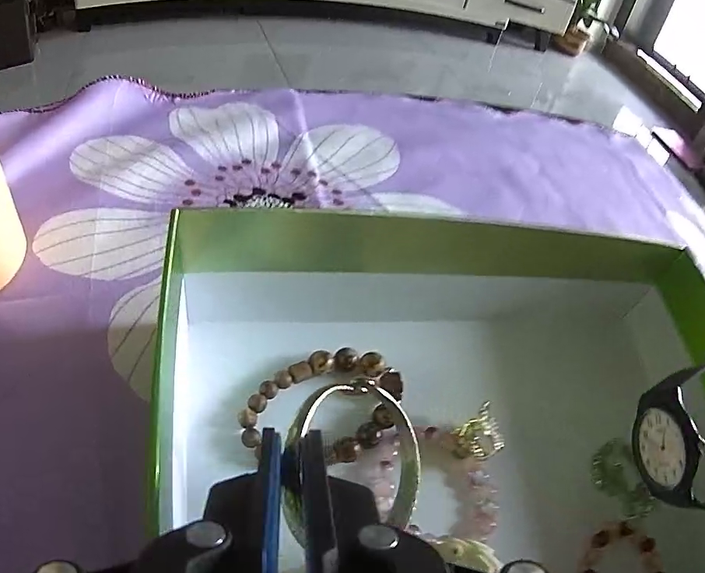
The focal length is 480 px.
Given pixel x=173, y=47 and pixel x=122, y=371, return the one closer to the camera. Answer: Pixel x=122, y=371
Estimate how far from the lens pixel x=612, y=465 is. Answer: 21.3 cm
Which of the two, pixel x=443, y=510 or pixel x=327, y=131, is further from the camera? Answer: Pixel x=327, y=131
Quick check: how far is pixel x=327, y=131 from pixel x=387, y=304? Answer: 16.9 cm
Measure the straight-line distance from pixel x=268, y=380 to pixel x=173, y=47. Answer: 144.0 cm
